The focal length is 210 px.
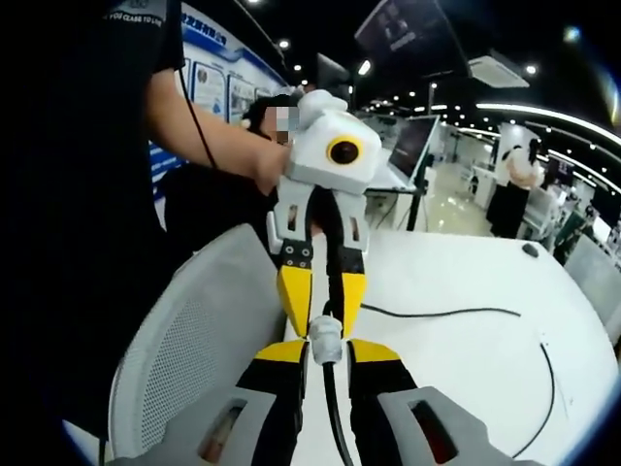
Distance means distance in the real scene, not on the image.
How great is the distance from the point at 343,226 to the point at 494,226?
147.80 inches

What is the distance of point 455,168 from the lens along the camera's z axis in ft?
13.610

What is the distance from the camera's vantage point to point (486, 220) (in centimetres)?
275.7

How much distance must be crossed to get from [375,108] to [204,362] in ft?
20.564

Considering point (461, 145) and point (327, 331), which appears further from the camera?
point (461, 145)

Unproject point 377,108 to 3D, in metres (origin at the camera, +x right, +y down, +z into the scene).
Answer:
(1.652, -3.764, 4.756)

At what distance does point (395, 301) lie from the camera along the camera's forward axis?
381mm

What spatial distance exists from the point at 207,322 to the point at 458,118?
22.671 feet

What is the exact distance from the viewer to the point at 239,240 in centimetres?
31.0

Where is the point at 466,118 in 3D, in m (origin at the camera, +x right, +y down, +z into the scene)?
(4.248, -3.547, 4.002)

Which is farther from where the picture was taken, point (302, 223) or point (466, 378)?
point (466, 378)

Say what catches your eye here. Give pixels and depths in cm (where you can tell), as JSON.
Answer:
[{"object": "black cable", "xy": [337, 413]}, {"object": "gland", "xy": [327, 340], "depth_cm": 11.2}]

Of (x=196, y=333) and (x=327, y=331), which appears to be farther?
(x=196, y=333)

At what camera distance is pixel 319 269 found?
46.4 centimetres

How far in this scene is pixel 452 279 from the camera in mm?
432

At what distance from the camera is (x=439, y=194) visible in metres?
3.662

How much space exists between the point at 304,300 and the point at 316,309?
24.0cm

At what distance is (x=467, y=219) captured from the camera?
8.948ft
